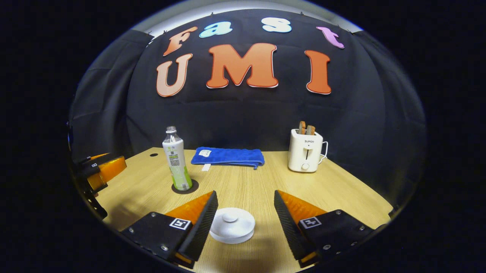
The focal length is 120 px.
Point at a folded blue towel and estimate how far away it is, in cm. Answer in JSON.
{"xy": [227, 156], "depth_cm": 52.9}
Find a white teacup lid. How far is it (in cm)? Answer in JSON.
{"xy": [231, 224], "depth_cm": 14.4}
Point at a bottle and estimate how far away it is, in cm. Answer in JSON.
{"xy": [175, 159], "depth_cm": 27.2}
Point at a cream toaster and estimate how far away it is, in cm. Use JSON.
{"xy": [305, 151], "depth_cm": 40.8}
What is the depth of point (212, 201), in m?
0.121
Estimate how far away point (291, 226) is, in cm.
6.7
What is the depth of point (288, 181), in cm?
37.3
